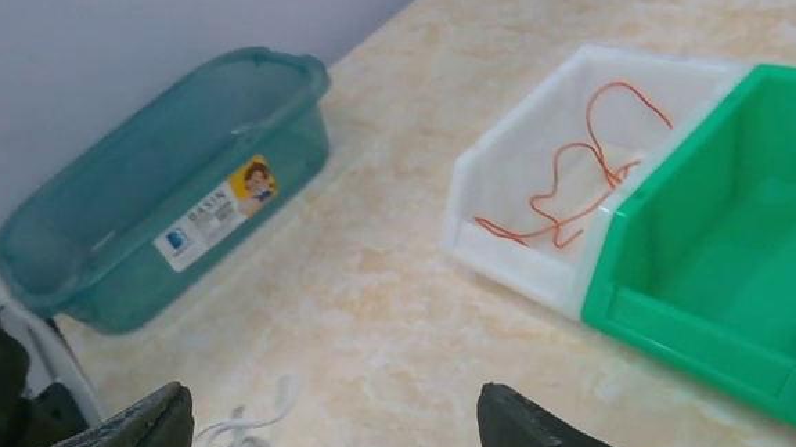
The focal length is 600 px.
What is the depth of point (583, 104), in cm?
44.2
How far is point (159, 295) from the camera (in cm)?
55.2
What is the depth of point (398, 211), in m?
0.527
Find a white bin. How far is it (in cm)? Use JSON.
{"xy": [505, 165], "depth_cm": 42.3}
